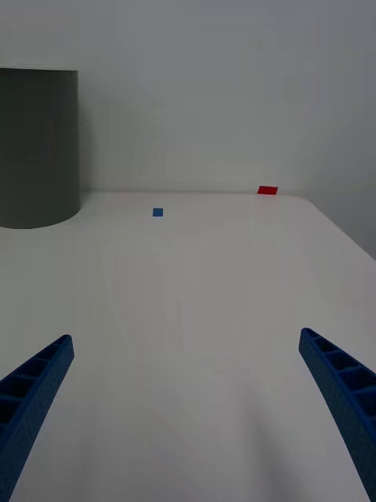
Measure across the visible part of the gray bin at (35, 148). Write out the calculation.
Real size ≈ 22.7 cm
Edges: (40, 70), (40, 227)
Size in the image = 227 - 70 = 157 px
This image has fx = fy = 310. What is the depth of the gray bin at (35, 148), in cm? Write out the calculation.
Distance = focal length · real size / size in the image = 310 · 22.7 / 157 = 44.8 cm
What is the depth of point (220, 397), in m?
0.259
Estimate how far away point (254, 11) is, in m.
0.516
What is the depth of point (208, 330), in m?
0.325
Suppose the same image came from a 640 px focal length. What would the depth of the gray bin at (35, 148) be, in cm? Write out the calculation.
Distance = focal length · real size / size in the image = 640 · 22.7 / 157 = 92.5 cm
